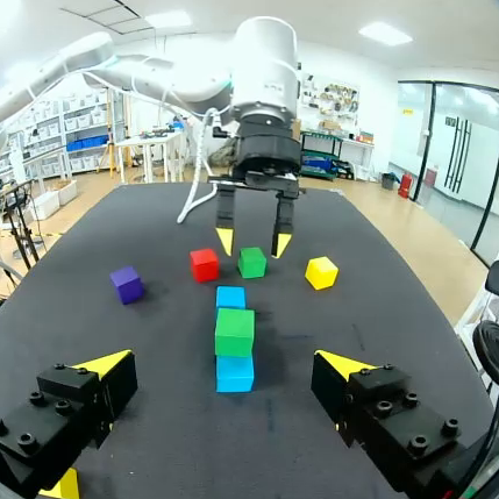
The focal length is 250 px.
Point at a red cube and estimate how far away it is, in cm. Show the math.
Position in the image: (204, 259)
Endpoints: (203, 250), (206, 280)
Span in the image = sqrt((206 - 203)^2 + (280 - 250)^2) = 30 px
Physical span ≈ 4.0 cm
Distance from the camera = focal length * physical span / span in the image = 250 * 4.0 / 30 = 33.3 cm
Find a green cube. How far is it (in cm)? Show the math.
Position in the image: (234, 326)
Endpoints: (234, 308), (234, 356)
Span in the image = 356 - 308 = 48 px
Physical span ≈ 4.0 cm
Distance from the camera = focal length * physical span / span in the image = 250 * 4.0 / 48 = 20.8 cm
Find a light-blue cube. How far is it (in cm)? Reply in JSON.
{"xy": [234, 372], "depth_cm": 18.7}
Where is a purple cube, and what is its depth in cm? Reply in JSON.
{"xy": [128, 285], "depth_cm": 27.3}
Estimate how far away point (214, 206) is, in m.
0.53
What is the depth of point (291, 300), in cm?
30.1
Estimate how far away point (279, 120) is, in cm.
27.6
